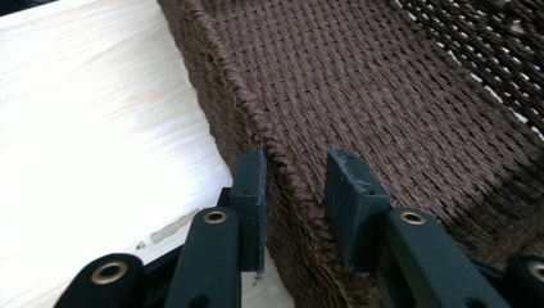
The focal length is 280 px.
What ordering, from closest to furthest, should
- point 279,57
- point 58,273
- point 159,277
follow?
point 159,277
point 58,273
point 279,57

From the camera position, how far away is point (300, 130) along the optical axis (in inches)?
9.59

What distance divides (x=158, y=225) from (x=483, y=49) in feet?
1.076

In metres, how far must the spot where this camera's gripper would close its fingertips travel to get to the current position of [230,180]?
0.122

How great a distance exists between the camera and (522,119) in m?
0.252

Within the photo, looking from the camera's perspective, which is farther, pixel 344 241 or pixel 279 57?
pixel 279 57

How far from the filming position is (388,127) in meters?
0.247

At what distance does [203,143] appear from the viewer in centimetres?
24.2

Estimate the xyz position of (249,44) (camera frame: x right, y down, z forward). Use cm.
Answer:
(-2.2, -11.4, 28.9)

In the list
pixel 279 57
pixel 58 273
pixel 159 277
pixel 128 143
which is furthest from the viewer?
pixel 279 57

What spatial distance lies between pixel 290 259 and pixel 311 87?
0.170m

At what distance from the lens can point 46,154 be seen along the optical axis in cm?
23.2

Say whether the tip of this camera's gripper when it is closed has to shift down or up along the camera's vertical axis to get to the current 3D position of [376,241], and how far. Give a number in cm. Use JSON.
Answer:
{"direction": "down", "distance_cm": 1.8}

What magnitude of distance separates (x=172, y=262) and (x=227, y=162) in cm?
15.2

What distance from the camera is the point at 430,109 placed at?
0.256 m

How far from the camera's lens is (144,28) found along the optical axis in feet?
1.016

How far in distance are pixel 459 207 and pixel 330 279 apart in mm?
176

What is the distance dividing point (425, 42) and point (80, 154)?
0.356m

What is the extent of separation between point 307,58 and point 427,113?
0.417ft

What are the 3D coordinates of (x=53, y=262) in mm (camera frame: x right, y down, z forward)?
(-152, 76, 193)

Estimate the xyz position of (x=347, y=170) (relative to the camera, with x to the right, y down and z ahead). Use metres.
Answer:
(0.024, 0.005, 0.088)

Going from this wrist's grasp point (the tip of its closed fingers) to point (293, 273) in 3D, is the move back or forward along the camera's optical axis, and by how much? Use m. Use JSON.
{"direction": "forward", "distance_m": 0.045}

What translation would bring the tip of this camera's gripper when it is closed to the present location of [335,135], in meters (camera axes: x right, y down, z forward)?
(0.046, -0.022, 0.130)

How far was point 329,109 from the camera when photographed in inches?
10.04

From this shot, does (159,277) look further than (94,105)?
No

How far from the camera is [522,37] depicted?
235mm

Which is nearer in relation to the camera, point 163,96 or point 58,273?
point 58,273
